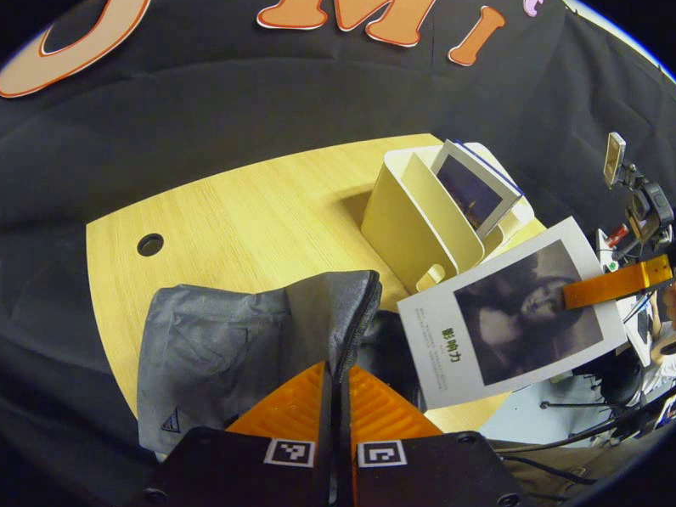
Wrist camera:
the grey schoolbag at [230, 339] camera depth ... 348 mm.
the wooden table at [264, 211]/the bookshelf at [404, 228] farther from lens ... The wooden table.
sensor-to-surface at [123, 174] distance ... 391 mm.
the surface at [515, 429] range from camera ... 781 mm.
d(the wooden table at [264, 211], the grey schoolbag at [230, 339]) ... 299 mm.
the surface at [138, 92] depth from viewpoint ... 270 mm.
